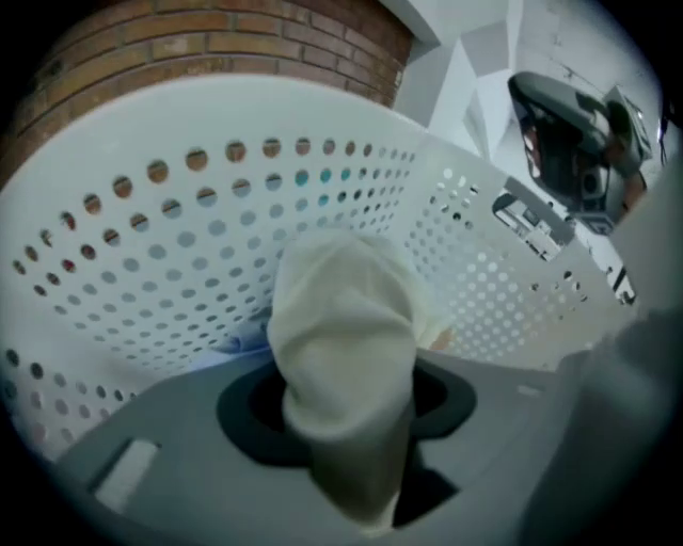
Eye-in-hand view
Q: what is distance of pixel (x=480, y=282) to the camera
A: Depth: 136 mm.
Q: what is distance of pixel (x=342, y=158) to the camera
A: Depth: 87 mm.
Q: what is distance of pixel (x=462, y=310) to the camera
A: Depth: 157 mm.
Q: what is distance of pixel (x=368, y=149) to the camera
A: Depth: 93 mm.
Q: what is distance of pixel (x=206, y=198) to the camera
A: Depth: 56 mm.
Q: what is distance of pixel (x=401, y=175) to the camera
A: Depth: 136 mm.
